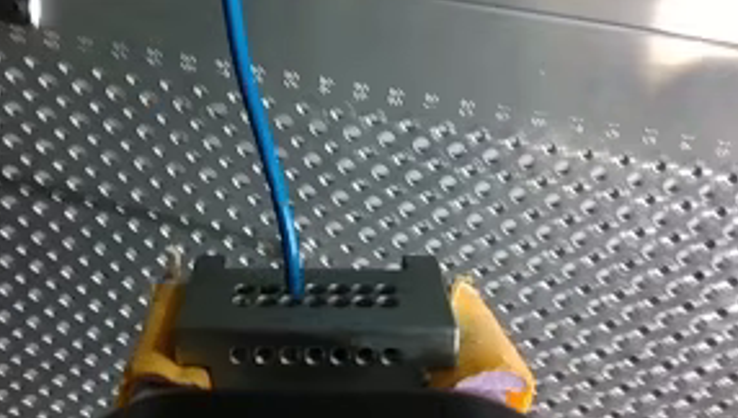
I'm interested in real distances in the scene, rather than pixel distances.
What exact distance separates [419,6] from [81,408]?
1.114ft

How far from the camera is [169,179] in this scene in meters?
0.46

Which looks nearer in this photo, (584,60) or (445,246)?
(584,60)

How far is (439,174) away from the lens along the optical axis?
0.45m

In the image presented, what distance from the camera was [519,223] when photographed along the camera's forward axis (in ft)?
1.51

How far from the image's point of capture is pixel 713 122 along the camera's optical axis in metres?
0.44

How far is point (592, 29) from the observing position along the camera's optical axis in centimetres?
42.4

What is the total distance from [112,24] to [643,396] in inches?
15.23

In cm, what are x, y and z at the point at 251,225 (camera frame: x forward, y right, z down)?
(46.5, -7.1, 1.0)

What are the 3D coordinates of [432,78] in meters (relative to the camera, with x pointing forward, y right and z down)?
(0.434, 0.035, -0.072)

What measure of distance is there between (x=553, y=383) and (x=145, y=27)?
32.5 cm

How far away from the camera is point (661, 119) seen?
439 mm

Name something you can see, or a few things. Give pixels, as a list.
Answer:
- dark grey multi-hole connector (318, 323)

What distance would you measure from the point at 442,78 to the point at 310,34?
7.7 centimetres

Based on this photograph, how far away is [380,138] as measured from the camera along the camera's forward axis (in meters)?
0.45

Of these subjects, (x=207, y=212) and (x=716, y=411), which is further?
(x=716, y=411)

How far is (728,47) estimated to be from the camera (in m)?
0.43
